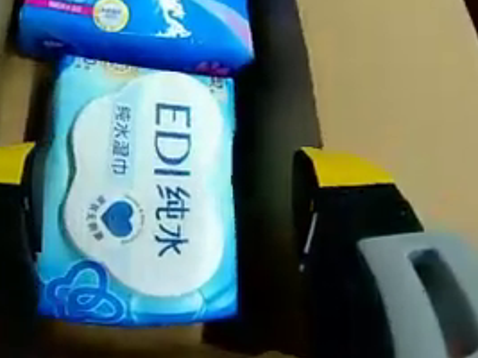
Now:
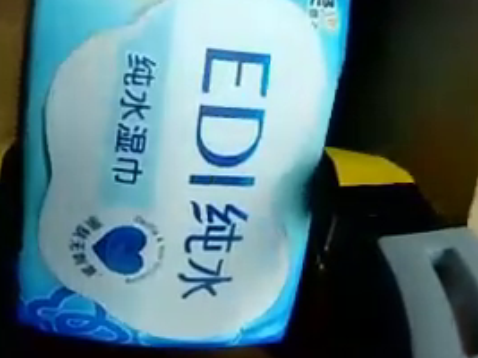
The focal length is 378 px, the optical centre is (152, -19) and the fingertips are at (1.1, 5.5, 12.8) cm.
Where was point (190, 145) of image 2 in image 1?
[152, 152]
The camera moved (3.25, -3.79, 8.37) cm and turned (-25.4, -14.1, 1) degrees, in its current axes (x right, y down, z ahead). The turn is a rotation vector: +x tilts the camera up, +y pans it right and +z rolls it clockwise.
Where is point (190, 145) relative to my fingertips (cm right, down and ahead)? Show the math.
In image 1: (152, 152)
Lens distortion: noticeable, but triangulation still works here
Without the rotation = (152, 152) rotated by (25.4, 14.1, -1) degrees = (246, -25)
Parallax in y = -25 - 145 = -170 px
Pixels from centre = -25 - (-19) = -6 px
Depth = (focal length · move down - pixels from centre · move ahead) / parallax = (378 · (-3.79) - (-6) · 8.37) / (-170) = (-1432.62 - (-50.22)) / (-170) = -1382.4 / (-170) = 8.1 cm
Right of the camera ≈ 0.9 cm
Down from the camera ≈ 3.8 cm
From the fingertips = (right, down, depth) - fingertips = (0.9, 3.8, 8.1) - (1.1, 5.5, 12.8) = (-0.2, -1.7, -4.7) cm
If I closed now, would that point be between the fingertips? maybe
